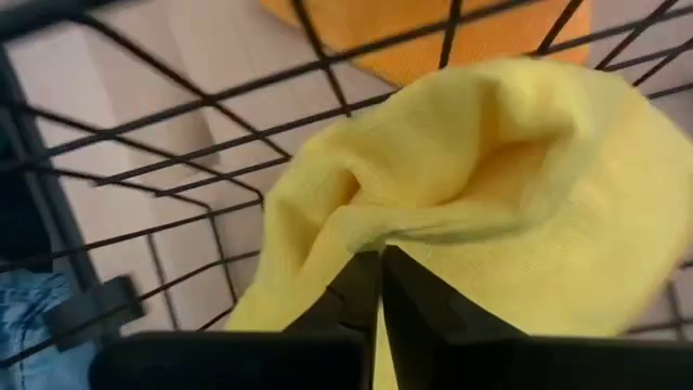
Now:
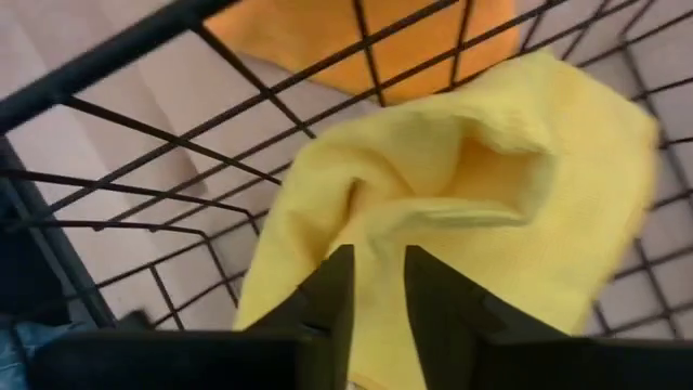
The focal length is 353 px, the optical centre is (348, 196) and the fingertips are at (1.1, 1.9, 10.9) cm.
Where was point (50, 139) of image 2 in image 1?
[60, 74]
